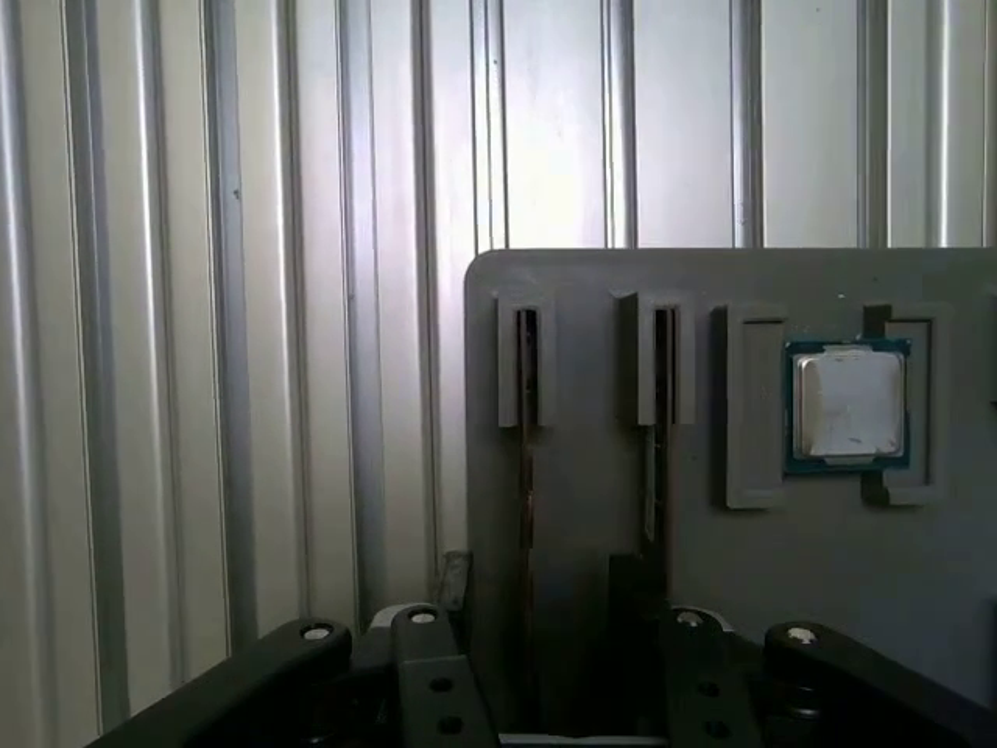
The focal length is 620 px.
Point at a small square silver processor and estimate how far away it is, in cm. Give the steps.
Location: (849, 390)
Endpoints: (849, 346), (849, 463)
Apparent size = 463 − 346 = 117 px
True size ≈ 3.3 cm
Distance from the camera = focal length × true size ÷ apparent size = 620 × 3.3 ÷ 117 = 17.5 cm
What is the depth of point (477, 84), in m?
0.182
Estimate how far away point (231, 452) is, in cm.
18.6
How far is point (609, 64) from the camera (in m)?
0.183
